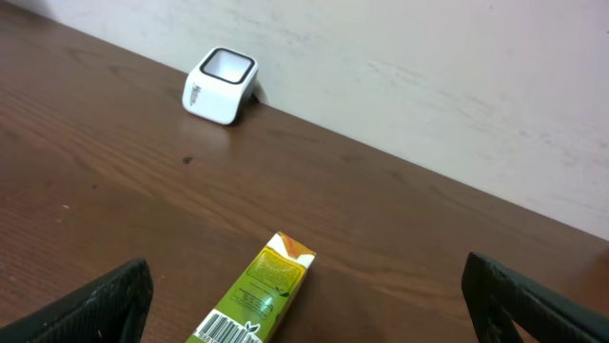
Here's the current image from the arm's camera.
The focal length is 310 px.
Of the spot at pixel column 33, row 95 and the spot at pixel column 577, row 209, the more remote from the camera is the spot at pixel column 577, row 209.
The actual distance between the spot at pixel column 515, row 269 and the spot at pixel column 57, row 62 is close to 76.0 cm.
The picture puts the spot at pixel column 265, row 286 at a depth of 21.3 cm.
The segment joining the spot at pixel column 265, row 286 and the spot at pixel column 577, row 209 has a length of 66.3 cm.
